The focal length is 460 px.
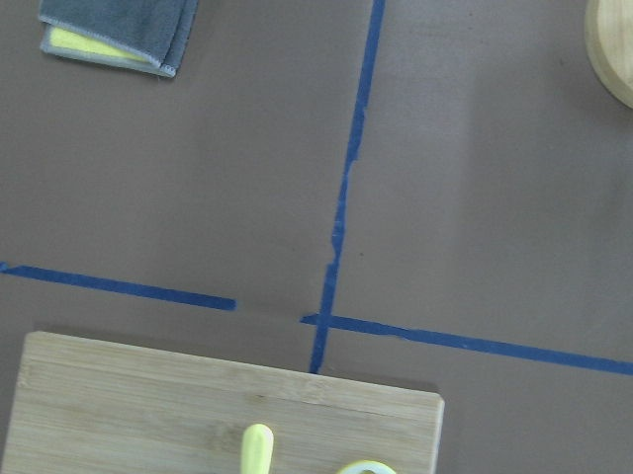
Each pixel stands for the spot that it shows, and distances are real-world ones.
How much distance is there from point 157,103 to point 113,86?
0.041 meters

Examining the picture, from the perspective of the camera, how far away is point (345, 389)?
0.349 meters

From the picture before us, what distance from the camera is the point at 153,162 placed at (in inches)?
14.97

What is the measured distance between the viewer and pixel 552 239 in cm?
36.4

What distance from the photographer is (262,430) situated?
0.342 m

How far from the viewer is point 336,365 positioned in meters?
0.365

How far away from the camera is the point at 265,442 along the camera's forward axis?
340mm

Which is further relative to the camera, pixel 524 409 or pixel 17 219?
pixel 17 219

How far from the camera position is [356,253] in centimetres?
36.9

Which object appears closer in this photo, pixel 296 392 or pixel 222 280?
pixel 296 392

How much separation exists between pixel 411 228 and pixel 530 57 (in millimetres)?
171

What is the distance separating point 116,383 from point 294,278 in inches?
6.29

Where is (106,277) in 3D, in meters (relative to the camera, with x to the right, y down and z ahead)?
(-0.174, 0.035, 0.377)

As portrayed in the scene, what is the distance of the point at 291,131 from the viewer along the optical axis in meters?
0.377

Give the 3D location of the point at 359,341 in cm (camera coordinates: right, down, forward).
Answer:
(3.3, 8.5, 36.5)

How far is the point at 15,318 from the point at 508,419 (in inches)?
16.04

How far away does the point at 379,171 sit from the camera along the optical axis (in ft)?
1.221

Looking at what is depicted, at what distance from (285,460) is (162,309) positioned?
0.501 ft

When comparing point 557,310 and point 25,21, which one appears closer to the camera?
point 557,310

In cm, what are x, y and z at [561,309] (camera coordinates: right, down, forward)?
(19.2, 5.9, 36.1)
